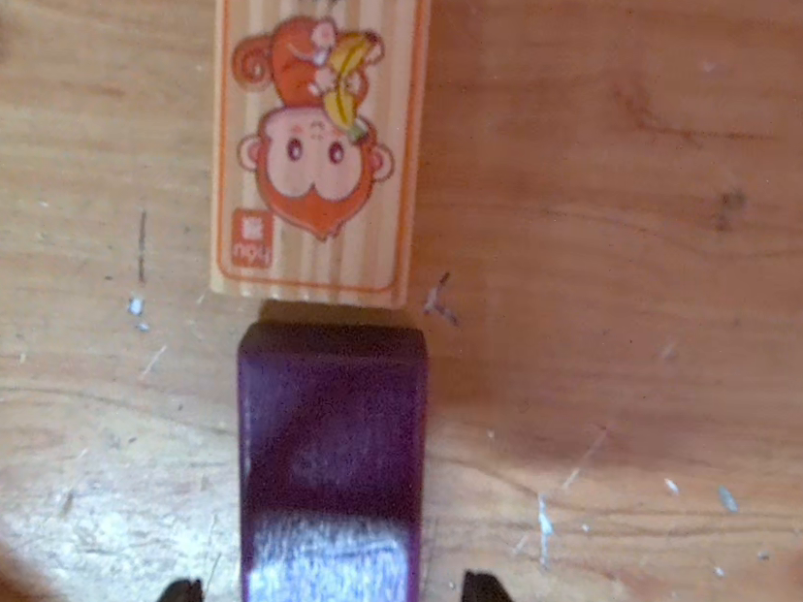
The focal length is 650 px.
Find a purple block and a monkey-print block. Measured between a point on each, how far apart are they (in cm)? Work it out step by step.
Purple block: pixel (329, 511), depth: about 9.5 cm
Monkey-print block: pixel (326, 59), depth: about 8.9 cm
Offset across the image: about 6.0 cm
Depth offset = 9.5 - 8.9 = 0.6 cm
Total distance = sqrt(offset across the image^2 + depth offset^2) = sqrt(6.0^2 + 0.6^2) = 6.0 cm
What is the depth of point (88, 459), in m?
0.12
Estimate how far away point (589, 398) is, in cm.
11.0
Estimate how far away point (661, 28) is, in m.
0.10
